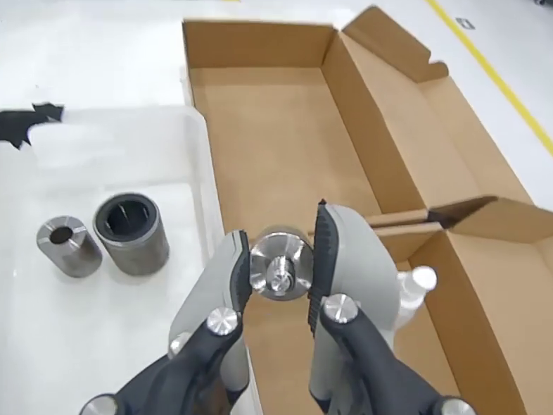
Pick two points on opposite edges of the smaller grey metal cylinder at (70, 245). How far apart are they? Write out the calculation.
Real size ≈ 6.0 cm
Opposite edges: (46, 221), (95, 270)
Size in pixels = √((95 - 46)² + (270 - 221)²) = 69 px
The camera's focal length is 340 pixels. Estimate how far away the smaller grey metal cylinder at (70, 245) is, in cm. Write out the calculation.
Depth = focal length × real size / size in pixels = 340 × 6.0 / 69 = 29.6 cm
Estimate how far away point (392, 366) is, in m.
0.076
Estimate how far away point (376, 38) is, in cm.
49.8
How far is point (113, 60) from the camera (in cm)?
45.5
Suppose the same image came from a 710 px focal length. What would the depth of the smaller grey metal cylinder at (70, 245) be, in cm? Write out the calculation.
Depth = focal length × real size / size in pixels = 710 × 6.0 / 69 = 61.7 cm
